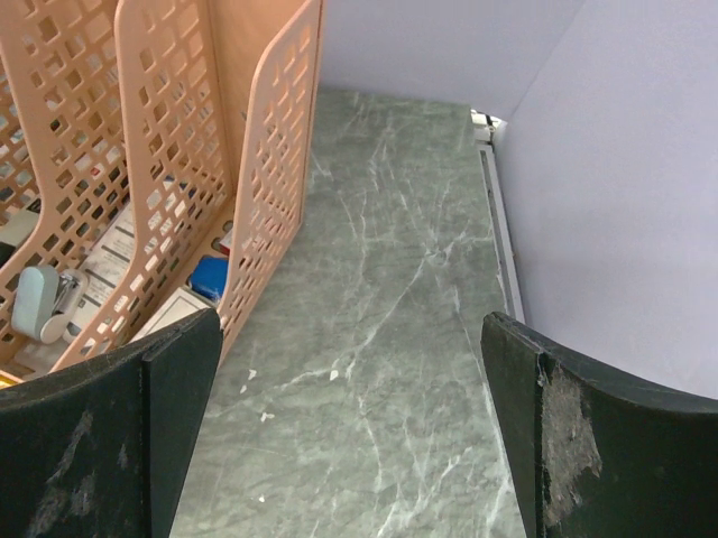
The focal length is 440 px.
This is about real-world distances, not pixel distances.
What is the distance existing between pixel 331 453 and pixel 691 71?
17.04 inches

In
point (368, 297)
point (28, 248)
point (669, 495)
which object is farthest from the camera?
point (368, 297)

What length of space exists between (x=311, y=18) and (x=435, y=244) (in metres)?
0.308

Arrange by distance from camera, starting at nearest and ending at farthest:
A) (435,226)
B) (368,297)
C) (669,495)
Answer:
(669,495) → (368,297) → (435,226)

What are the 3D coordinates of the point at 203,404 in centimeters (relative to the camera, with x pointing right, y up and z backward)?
(-4.9, -4.1, -13.1)

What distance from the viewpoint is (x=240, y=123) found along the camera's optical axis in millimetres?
392

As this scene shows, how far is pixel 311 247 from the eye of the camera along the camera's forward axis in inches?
19.16

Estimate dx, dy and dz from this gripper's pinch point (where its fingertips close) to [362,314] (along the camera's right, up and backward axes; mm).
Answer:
(-2, -34, -314)

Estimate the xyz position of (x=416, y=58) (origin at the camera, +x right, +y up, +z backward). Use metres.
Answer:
(0.063, 0.265, -0.561)

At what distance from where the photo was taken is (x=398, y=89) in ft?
1.995

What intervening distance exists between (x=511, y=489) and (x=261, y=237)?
32.8 cm

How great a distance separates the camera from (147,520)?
9.7 centimetres

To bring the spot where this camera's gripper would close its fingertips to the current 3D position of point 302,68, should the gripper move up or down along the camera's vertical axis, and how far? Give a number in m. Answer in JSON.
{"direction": "up", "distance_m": 0.145}

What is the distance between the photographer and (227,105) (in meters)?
0.374

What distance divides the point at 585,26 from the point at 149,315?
0.542 meters

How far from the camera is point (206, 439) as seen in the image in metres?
0.385

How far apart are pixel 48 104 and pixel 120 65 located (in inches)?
4.41

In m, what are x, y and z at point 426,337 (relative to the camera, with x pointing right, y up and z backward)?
(0.062, -0.076, -0.465)

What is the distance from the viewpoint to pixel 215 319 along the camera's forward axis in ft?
0.471

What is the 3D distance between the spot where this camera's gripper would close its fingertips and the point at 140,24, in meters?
0.215

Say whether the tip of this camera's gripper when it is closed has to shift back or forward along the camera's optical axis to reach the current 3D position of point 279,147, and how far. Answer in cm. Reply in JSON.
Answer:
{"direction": "forward", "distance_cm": 16.2}

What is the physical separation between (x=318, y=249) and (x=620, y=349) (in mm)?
311

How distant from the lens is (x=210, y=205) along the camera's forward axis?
44.5 cm

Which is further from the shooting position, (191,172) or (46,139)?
(191,172)

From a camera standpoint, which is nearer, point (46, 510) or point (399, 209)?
point (46, 510)

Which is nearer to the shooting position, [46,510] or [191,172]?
[46,510]

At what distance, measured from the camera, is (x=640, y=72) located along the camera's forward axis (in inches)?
15.38
